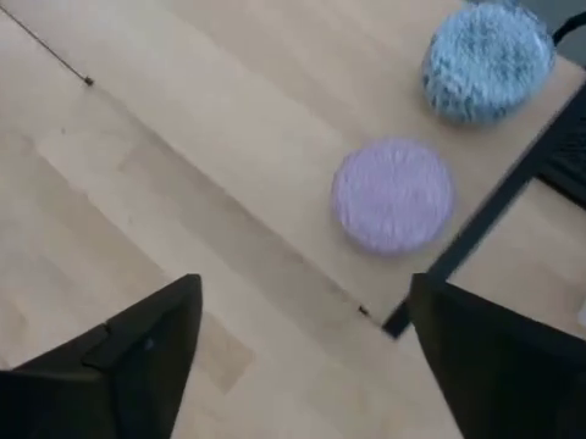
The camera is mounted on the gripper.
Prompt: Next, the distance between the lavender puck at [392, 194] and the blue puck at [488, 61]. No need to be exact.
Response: That's roughly 9 cm.

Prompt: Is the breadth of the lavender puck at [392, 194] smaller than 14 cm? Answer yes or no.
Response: yes

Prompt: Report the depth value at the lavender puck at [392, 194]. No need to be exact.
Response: Around 20 cm.

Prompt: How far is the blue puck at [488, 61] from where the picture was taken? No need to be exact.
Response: Roughly 21 cm from the viewpoint.

